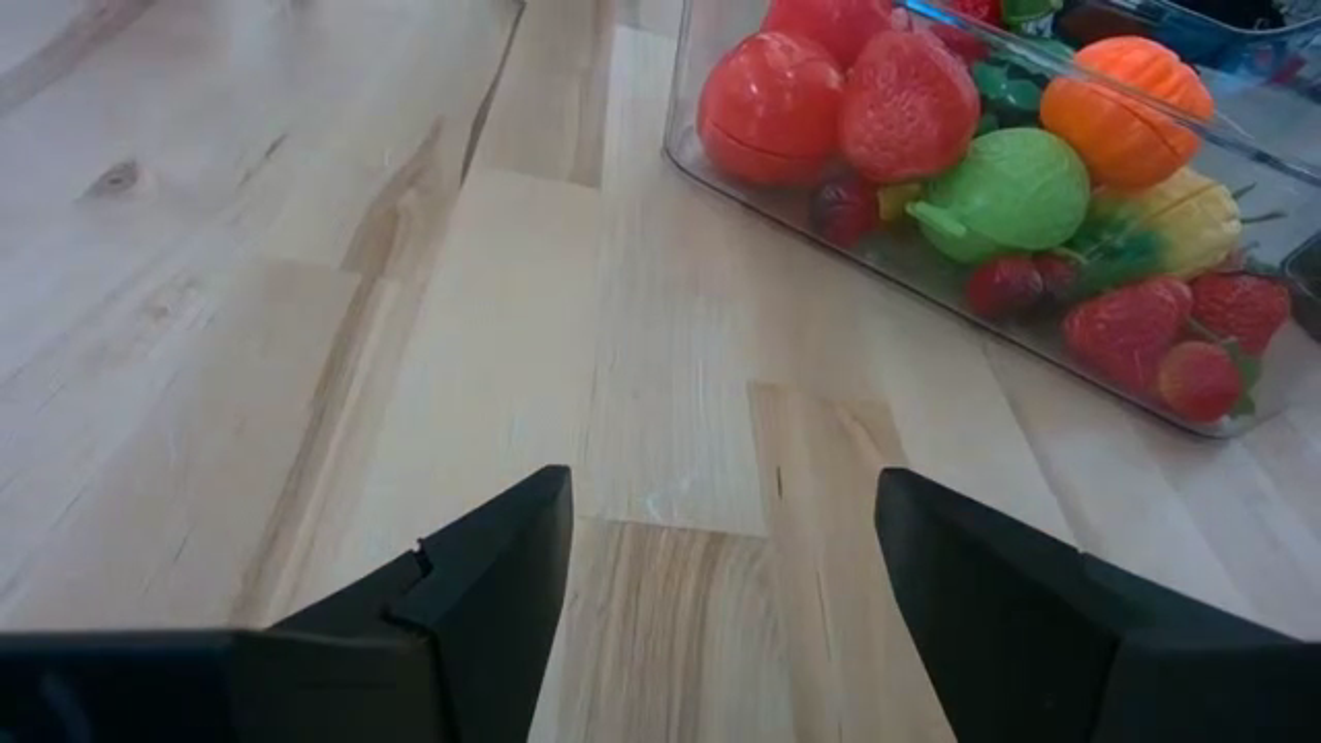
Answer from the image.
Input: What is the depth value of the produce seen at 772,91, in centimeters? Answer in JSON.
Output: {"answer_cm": 22.4}
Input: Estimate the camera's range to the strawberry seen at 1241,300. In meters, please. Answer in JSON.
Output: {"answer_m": 0.215}
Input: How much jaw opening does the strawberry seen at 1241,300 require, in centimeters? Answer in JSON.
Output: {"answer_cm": 3.0}
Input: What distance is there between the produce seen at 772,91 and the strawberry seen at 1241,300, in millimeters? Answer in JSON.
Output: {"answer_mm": 168}
